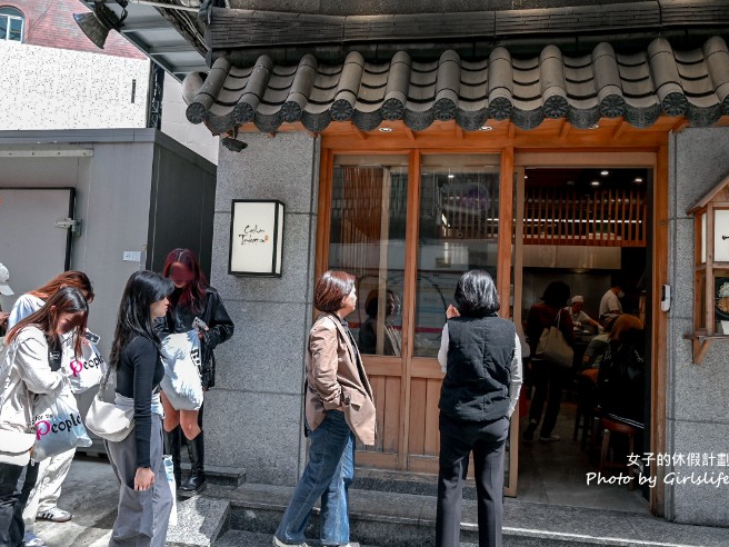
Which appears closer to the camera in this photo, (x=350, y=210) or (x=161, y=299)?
(x=161, y=299)

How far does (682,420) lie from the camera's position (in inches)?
176

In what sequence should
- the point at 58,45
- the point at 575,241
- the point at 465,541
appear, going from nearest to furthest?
the point at 465,541
the point at 575,241
the point at 58,45

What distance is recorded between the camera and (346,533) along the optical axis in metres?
4.00

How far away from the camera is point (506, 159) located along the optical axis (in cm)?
504

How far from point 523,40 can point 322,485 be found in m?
3.68

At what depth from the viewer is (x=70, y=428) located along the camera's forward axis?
12.8 ft

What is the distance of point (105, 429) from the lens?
130 inches

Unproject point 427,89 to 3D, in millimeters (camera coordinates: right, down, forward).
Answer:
(469, -1374, 4422)

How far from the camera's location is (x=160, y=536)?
145 inches

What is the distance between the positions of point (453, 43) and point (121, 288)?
13.1 feet

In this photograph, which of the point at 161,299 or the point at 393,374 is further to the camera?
the point at 393,374

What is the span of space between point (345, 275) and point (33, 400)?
2183 mm

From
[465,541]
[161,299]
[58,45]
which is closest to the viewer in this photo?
[161,299]

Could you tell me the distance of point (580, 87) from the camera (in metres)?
4.21

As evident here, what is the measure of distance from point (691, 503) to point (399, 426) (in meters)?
2.28

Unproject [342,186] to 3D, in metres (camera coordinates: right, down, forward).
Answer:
(-0.20, -0.80, 5.41)

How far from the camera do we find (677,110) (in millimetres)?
3846

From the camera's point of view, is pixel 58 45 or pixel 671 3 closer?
pixel 671 3

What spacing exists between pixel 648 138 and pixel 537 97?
138cm

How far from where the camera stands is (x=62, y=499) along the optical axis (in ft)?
16.6

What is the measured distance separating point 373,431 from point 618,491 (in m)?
2.68

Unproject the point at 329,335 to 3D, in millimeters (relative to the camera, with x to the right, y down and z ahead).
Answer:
(-228, 401, 3836)
